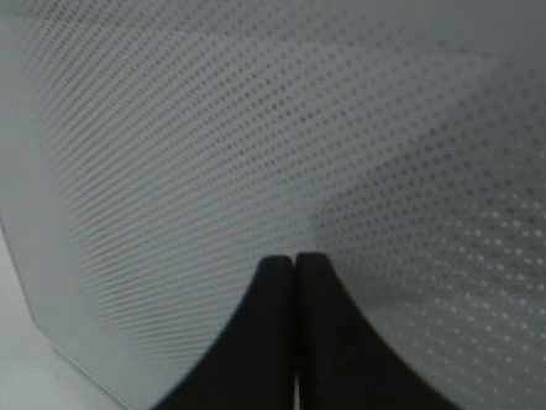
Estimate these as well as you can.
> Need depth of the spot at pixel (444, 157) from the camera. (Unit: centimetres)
9.8 cm
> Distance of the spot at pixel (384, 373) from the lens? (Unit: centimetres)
7.8 cm
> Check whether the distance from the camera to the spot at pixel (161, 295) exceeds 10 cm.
Yes
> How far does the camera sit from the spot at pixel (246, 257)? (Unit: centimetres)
14.9 cm
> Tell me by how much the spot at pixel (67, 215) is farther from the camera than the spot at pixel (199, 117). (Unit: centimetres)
7.4 cm
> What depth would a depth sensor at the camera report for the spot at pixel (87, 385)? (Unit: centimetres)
29.3 cm
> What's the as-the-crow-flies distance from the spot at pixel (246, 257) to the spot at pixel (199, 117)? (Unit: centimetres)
3.6 cm
